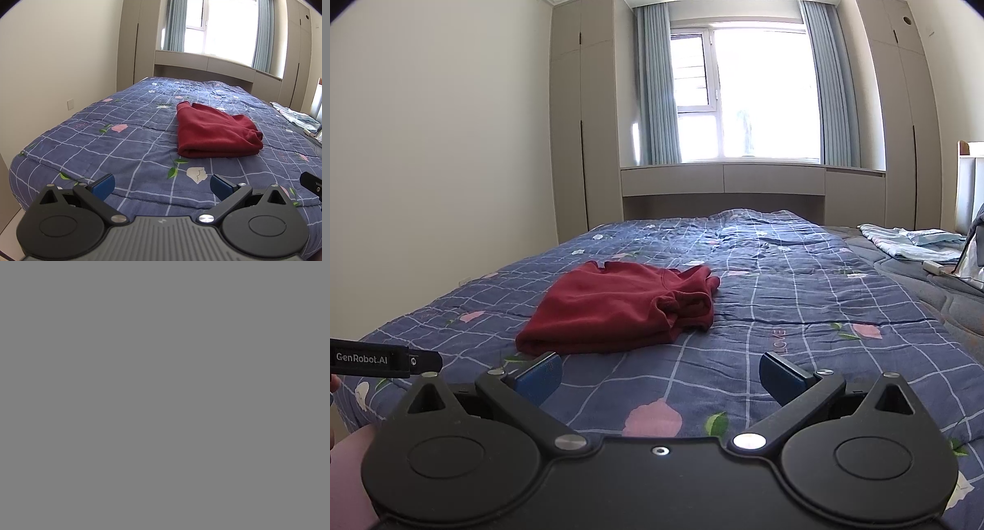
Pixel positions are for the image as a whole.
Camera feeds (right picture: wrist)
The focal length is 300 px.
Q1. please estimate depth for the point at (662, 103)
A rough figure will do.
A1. 7ft.

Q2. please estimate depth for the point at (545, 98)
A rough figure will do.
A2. 6ft.

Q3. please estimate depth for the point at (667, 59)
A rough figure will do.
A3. 7ft.

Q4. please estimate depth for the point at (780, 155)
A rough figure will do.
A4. 7ft.

